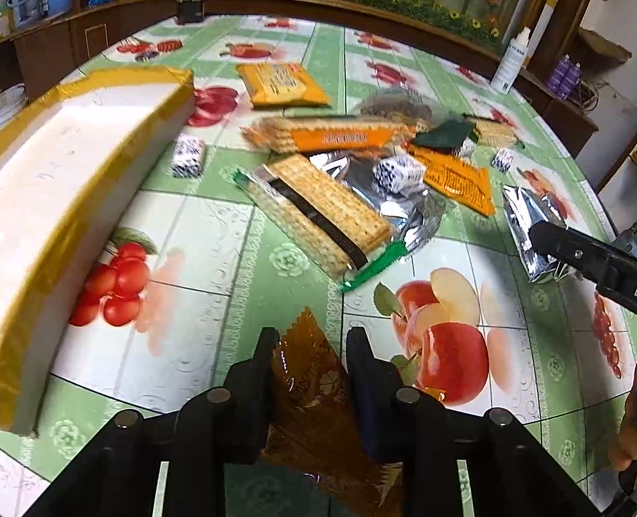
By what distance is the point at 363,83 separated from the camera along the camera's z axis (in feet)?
1.144

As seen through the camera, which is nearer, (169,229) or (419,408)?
(419,408)

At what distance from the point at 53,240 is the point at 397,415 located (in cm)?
15.0

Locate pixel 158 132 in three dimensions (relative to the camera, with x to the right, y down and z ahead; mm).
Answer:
(-114, -90, 189)

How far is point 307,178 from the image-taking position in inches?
7.65

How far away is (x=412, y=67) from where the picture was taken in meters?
0.451

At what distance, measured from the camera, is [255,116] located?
26.0 centimetres

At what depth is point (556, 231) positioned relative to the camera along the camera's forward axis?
144 mm

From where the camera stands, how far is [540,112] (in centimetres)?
106.7

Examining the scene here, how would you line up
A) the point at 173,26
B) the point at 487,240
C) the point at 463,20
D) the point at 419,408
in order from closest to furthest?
the point at 419,408 → the point at 487,240 → the point at 173,26 → the point at 463,20

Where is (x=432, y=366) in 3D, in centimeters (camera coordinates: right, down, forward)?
(6.3, 5.9, 15.6)

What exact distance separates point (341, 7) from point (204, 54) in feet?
3.026

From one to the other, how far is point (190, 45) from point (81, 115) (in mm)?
229

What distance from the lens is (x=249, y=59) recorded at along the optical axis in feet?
1.128

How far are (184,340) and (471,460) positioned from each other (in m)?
0.132

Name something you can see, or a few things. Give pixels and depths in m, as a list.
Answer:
- tablecloth (225, 278): 0.164 m
- cracker pack (322, 215): 0.176 m

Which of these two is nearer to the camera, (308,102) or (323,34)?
(308,102)

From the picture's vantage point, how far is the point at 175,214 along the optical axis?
0.181 m
